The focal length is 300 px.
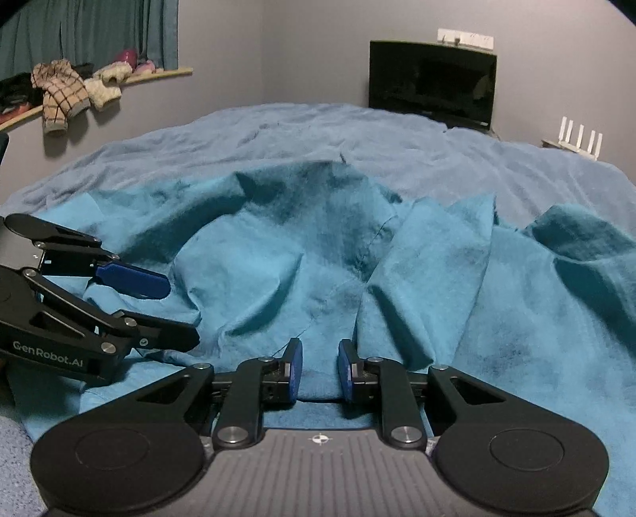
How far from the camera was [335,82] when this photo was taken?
2.065 m

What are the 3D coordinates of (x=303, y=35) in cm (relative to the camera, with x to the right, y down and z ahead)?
(-18.1, -208.1, 192.7)

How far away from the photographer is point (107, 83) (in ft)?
3.962

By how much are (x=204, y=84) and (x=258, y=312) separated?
8.323 ft

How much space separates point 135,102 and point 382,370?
7.456 ft

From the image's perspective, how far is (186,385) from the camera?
0.253ft

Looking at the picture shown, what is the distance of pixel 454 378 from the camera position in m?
0.081

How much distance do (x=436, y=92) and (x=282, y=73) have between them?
142.2 cm

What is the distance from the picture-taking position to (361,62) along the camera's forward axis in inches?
73.16

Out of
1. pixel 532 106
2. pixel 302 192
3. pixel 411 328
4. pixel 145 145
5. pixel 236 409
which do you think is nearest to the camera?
pixel 236 409

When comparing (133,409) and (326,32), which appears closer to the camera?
(133,409)

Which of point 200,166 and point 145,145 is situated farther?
point 145,145

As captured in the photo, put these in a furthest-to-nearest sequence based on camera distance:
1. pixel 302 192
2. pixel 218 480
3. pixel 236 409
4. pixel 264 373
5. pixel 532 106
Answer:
pixel 532 106 > pixel 302 192 > pixel 264 373 > pixel 236 409 > pixel 218 480

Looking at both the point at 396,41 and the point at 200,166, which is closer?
the point at 200,166

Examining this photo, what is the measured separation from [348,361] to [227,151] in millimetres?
589

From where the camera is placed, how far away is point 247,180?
0.224 meters

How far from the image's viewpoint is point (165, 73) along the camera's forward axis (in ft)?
5.106

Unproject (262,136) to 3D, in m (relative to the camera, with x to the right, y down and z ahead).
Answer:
(-0.151, -0.347, 0.664)

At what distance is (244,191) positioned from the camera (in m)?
0.227

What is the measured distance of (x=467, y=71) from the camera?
4.721 feet

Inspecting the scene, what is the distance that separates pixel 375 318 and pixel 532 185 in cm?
50.9

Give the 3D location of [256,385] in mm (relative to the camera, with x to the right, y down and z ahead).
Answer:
(-19, 31, 79)

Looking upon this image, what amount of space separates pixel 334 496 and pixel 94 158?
954mm
